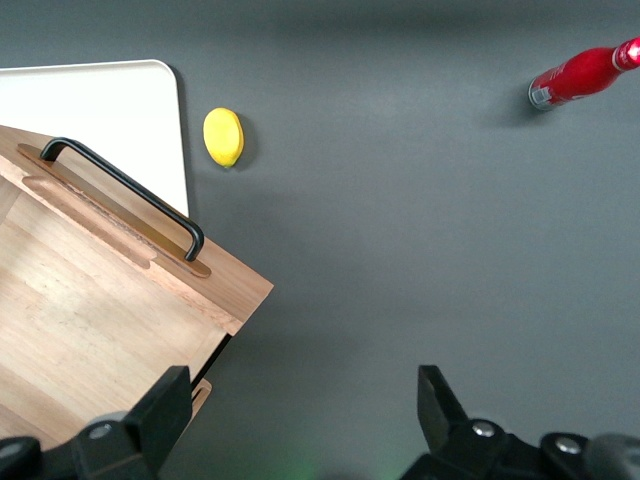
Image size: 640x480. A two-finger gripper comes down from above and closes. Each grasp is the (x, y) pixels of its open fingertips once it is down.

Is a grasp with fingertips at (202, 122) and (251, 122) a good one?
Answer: Yes

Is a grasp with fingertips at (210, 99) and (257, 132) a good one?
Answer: No

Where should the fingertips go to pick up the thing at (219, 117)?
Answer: [[202, 139], [253, 137]]

